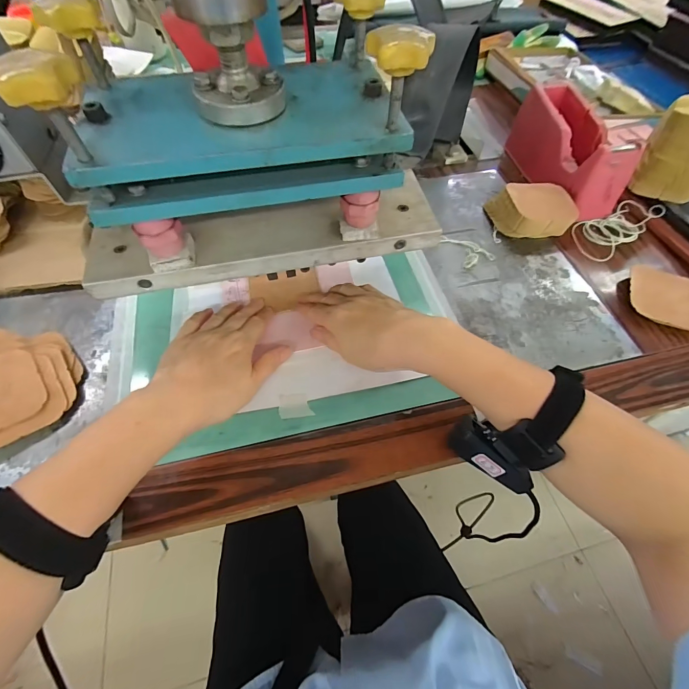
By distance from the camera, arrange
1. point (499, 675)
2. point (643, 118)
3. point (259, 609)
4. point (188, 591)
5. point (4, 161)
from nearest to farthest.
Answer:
point (4, 161)
point (499, 675)
point (259, 609)
point (643, 118)
point (188, 591)

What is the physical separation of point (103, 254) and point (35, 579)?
236 millimetres

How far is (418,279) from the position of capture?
43.0cm

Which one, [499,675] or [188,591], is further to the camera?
[188,591]

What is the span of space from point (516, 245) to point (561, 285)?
7.8 centimetres

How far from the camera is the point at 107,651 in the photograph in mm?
820

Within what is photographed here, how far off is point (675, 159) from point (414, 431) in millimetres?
479

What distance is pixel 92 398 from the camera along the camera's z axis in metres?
0.352

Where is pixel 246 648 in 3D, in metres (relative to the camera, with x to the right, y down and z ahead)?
(-0.123, 0.383, 0.448)

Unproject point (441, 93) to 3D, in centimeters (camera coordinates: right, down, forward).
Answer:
(11.0, -28.0, 40.4)

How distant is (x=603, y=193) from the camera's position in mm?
458

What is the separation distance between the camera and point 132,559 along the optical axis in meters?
0.914

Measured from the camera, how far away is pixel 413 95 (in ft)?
1.361

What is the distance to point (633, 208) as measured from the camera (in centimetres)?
48.9

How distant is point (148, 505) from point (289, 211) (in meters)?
0.280

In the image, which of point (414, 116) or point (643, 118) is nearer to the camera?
point (414, 116)

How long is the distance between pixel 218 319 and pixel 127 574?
0.911 metres

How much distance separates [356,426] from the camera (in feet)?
1.103

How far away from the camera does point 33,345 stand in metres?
0.372

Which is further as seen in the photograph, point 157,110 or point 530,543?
point 530,543

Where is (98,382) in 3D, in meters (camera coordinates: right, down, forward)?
(-0.245, 0.038, 0.362)

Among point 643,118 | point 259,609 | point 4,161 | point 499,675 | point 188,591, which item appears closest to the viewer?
point 4,161

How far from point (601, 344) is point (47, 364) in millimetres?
565
